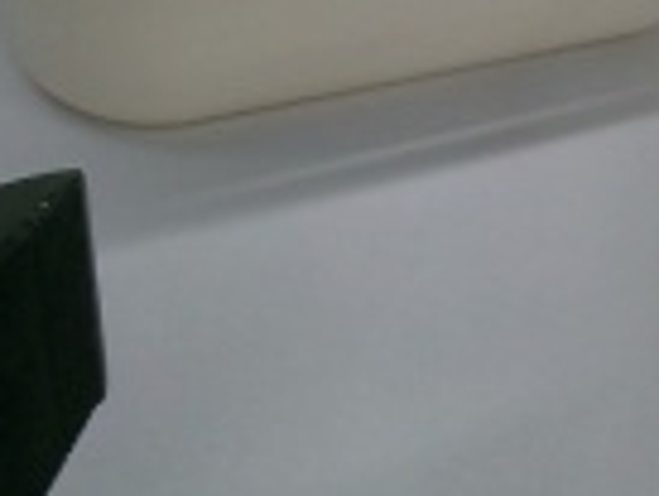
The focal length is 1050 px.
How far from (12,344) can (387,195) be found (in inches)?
5.98

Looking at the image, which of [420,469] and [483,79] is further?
[483,79]

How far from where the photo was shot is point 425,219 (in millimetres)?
228

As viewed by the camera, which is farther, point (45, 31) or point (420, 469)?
point (45, 31)

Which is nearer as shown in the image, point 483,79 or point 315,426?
point 315,426

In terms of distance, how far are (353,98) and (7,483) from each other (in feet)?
0.579

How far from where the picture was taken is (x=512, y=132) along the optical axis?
0.815ft

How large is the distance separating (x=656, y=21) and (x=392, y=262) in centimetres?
11.1

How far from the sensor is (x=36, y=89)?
246mm

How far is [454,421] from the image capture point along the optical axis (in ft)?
0.643

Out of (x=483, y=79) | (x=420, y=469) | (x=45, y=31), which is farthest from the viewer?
(x=483, y=79)

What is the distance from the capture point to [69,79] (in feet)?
0.741

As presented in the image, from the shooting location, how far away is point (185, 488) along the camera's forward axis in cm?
18.4

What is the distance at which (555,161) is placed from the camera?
0.797ft

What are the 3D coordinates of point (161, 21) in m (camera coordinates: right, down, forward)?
(-0.033, -0.045, 0.208)

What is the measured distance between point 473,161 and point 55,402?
16.1 cm

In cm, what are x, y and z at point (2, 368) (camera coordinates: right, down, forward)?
(-2.5, 0.9, 8.5)

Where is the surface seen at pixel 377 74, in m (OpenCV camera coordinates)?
(0.012, -0.041, 0.244)

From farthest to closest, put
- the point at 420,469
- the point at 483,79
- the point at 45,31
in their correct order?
the point at 483,79, the point at 45,31, the point at 420,469

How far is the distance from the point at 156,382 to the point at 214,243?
3.4 centimetres

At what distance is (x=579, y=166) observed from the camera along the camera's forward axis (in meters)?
0.242

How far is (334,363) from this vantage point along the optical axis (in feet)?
0.665
